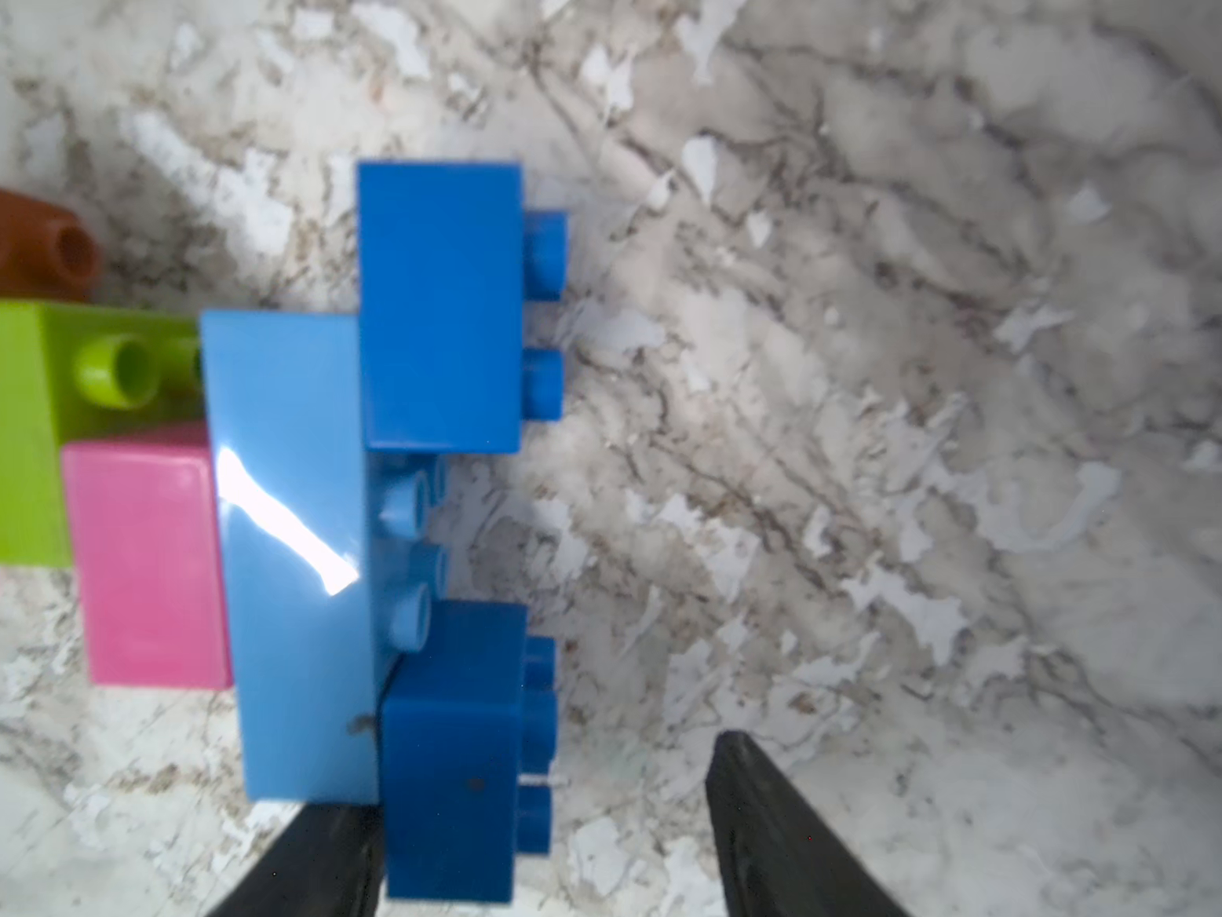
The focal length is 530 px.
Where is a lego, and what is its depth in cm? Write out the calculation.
Pixel: (139, 482)
Opposite edges: (133, 433), (157, 686)
Span in the image = √((157 − 133)² + (686 − 433)²) = 254 px
True span ≈ 3.2 cm
Depth = focal length × true span ÷ span in the image = 530 × 3.2 ÷ 254 = 6.7 cm
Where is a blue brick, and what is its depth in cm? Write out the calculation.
Pixel: (468, 701)
Opposite edges: (381, 748), (553, 755)
Span in the image = √((553 − 381)² + (755 − 748)²) = 172 px
True span ≈ 2.5 cm
Depth = focal length × true span ÷ span in the image = 530 × 2.5 ÷ 172 = 7.7 cm
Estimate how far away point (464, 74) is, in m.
0.086
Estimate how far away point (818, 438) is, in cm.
9.7
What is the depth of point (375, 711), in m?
0.073
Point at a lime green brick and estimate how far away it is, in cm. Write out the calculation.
Pixel: (13, 378)
Opposite edges: (33, 564), (44, 303)
Span in the image = √((44 − 33)² + (564 − 303)²) = 261 px
True span ≈ 3.2 cm
Depth = focal length × true span ÷ span in the image = 530 × 3.2 ÷ 261 = 6.5 cm
